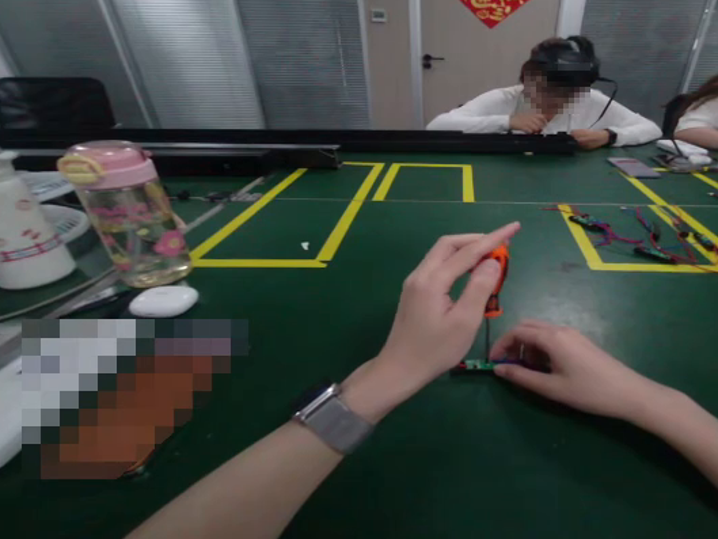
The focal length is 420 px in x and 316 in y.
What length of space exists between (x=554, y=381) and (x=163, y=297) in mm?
424

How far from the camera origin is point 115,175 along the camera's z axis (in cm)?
47.2

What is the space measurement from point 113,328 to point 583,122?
4.388 feet

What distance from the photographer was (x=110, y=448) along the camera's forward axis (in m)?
0.529

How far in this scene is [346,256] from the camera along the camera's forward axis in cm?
60.3

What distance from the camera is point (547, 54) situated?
916 mm

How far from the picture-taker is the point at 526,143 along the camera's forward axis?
3.431 feet

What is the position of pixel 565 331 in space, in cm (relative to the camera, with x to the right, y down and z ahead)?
(17.1, 7.0, 34.0)

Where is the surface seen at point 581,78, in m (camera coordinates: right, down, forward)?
(0.578, -0.661, 0.904)

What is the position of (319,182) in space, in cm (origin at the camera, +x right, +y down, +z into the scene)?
(-8.3, -24.8, 90.5)

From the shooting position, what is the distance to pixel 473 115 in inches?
44.81

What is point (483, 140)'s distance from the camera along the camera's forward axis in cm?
107.4

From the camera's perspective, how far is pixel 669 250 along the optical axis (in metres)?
0.528

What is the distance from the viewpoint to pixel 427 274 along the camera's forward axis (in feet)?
0.949

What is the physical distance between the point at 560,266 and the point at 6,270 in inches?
25.69
